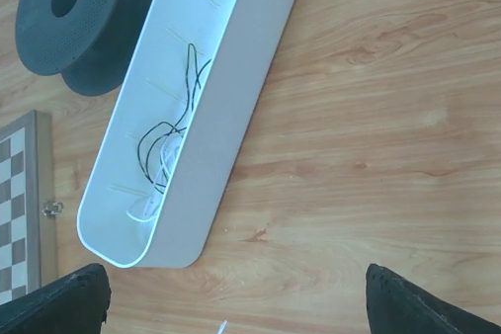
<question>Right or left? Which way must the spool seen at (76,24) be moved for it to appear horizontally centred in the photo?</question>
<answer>right</answer>
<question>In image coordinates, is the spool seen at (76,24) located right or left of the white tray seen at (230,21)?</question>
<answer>left</answer>
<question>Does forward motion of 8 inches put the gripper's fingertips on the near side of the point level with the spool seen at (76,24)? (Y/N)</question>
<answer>Y</answer>
